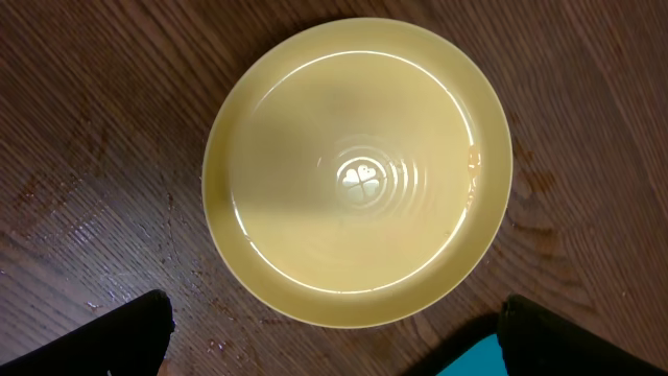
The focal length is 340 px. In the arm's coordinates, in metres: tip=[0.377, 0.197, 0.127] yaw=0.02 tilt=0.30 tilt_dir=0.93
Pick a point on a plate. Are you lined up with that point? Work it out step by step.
Plate: pixel (356, 166)
Where the gripper would land: (297, 199)
Gap right in the image ≈ 0.038 m
Gap up in the image ≈ 0.020 m
Image right, in the arm's axes = (cos(yaw), sin(yaw)) = (cos(0.02), sin(0.02)) = (1.000, 0.020)
Image up, in the arm's axes = (-sin(yaw), cos(yaw)) = (-0.020, 1.000)
Move = gap right × image right + gap up × image up = 0.038 × (1.000, 0.020) + 0.020 × (-0.020, 1.000) = (0.038, 0.021) m
Goal = tip + move = (0.377, 0.197) + (0.038, 0.021) = (0.415, 0.218) m
Length of the move = √(0.038² + 0.021²) = 0.043 m
Lined up (within 0.02 m)? 0.043 ≥ 0.02, so no
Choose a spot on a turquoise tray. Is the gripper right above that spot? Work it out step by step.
Turquoise tray: pixel (475, 359)
Where the gripper would land: (297, 199)
Gap right in the image ≈ 0.145 m
Gap up in the image ≈ -0.142 m
Image right, in the arm's axes = (cos(yaw), sin(yaw)) = (cos(0.02), sin(0.02)) = (1.000, 0.020)
Image up, in the arm's axes = (-sin(yaw), cos(yaw)) = (-0.020, 1.000)
Move = gap right × image right + gap up × image up = 0.145 × (1.000, 0.020) + (-0.142) × (-0.020, 1.000) = (0.148, -0.139) m
Goal = tip + move = (0.377, 0.197) + (0.148, -0.139) = (0.525, 0.058) m
Length of the move = √(0.148² + (-0.139)²) = 0.203 m
Lined up (within 0.02 m)? 0.203 ≥ 0.02, so no
